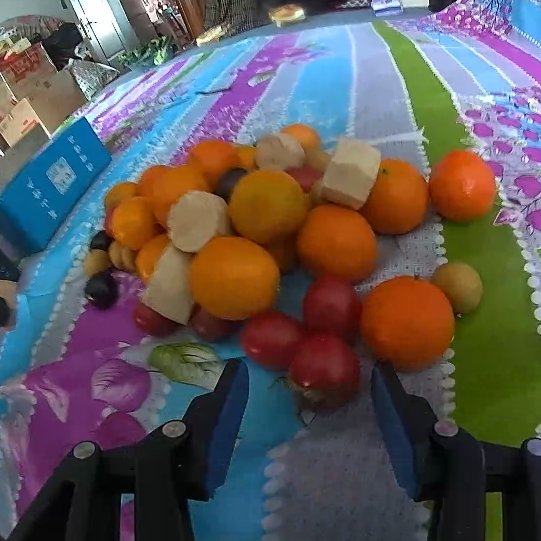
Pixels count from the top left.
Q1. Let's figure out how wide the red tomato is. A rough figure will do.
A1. 3 centimetres

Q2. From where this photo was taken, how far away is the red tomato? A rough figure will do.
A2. 11 centimetres

